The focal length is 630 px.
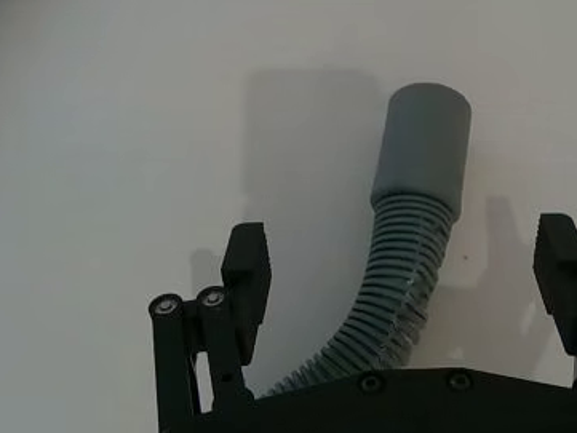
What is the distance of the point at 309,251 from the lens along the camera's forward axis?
205 mm

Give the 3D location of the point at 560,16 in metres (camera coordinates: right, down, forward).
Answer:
(0.104, -0.077, 0.225)

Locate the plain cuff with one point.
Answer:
(422, 143)

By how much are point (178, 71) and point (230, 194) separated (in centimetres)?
5.4

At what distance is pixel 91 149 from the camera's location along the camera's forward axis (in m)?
0.228

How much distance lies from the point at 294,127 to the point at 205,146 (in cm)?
3.2

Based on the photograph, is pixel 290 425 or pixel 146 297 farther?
pixel 146 297

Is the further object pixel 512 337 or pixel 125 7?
pixel 125 7

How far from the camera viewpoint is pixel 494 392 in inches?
4.39

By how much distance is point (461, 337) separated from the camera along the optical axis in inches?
7.44

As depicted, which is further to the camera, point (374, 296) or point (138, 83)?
point (138, 83)

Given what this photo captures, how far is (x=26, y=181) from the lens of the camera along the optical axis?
22.6 centimetres

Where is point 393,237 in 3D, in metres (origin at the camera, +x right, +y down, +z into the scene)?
(0.028, 0.005, 0.164)

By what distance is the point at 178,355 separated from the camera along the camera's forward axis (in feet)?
0.479

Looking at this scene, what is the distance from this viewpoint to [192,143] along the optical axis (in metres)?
0.224

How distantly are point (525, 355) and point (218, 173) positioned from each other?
0.116 metres

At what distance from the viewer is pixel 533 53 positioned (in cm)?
22.1

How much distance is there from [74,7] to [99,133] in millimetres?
57
